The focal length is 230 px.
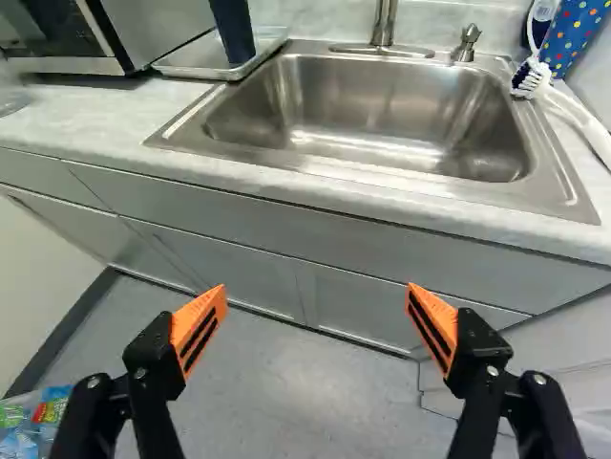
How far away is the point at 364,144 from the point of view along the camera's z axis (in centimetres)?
68.6

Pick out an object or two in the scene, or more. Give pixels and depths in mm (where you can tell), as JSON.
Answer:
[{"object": "sink", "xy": [368, 158]}, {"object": "white brush", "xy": [537, 76], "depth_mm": 378}, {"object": "cup", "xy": [234, 28], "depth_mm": 498}, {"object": "dotted blue container", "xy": [580, 34]}, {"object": "light tray", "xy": [195, 63]}]

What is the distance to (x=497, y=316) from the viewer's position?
0.435 m

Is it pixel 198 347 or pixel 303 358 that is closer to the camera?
pixel 198 347

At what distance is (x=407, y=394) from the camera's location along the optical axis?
89.3 cm

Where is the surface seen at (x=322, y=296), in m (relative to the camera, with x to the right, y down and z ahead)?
(0.022, 0.162, 0.643)

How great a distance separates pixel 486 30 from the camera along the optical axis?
541 mm

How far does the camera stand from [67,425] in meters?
0.083

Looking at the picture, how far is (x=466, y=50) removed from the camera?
517 mm

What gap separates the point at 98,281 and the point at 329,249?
1317 mm

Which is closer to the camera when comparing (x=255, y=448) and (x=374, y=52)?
(x=374, y=52)

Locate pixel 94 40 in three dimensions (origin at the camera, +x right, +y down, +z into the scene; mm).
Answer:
(-426, -384, 419)

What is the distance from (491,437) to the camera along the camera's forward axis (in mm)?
80

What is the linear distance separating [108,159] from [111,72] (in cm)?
25.1

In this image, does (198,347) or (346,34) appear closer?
(198,347)

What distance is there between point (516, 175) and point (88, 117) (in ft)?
2.503

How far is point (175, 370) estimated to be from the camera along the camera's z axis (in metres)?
0.118

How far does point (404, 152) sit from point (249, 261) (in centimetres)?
53.0
